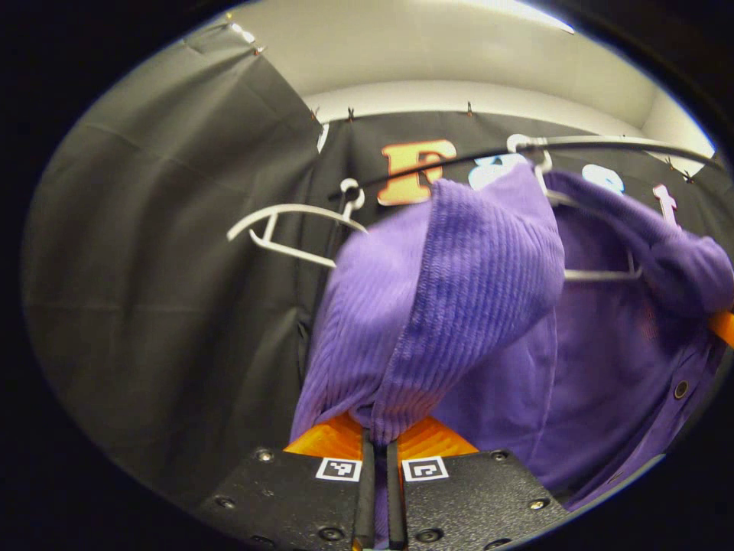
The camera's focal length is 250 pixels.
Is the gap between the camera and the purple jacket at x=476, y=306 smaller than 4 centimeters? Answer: Nope
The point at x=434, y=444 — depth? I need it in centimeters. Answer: Approx. 7.6 centimeters
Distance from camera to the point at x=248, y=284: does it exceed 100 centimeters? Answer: Nope
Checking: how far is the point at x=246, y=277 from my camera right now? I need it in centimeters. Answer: Approx. 69.2 centimeters
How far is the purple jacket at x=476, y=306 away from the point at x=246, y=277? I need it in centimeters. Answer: Approx. 73.9 centimeters
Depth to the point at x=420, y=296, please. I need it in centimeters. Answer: Approx. 8.0 centimeters
